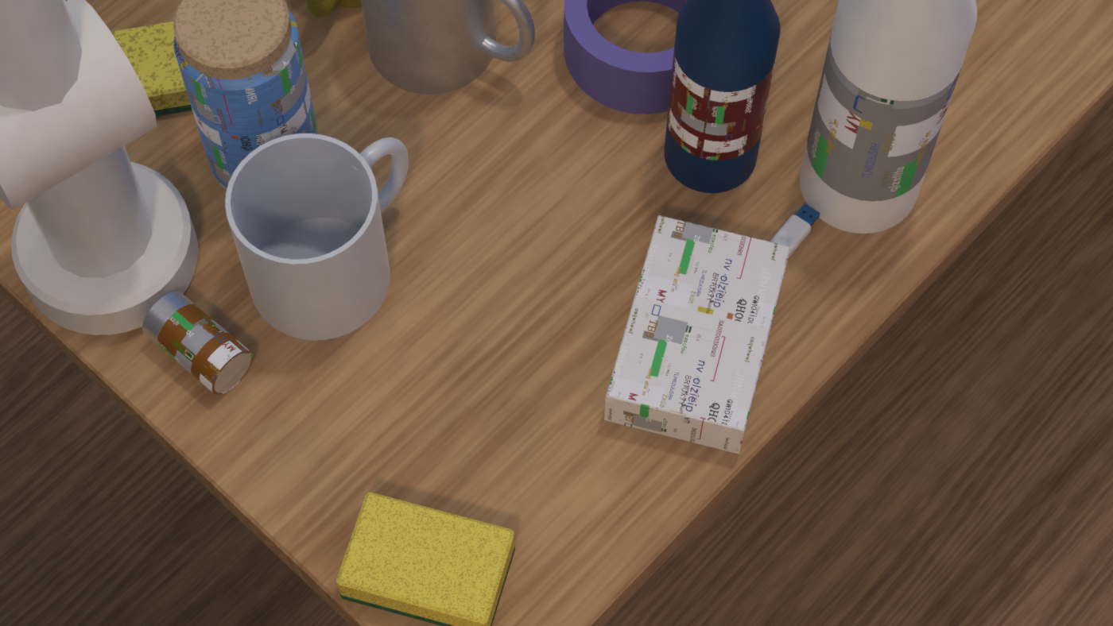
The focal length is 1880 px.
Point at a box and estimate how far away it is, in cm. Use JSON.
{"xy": [696, 334], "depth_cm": 111.3}
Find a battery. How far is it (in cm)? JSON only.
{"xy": [197, 342], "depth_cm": 111.3}
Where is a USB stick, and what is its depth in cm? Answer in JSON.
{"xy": [796, 228], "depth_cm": 117.6}
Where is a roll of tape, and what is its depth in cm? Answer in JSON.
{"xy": [613, 63], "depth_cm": 118.6}
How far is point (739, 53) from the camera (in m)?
1.069
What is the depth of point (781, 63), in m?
1.245
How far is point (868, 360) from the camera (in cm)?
219.6
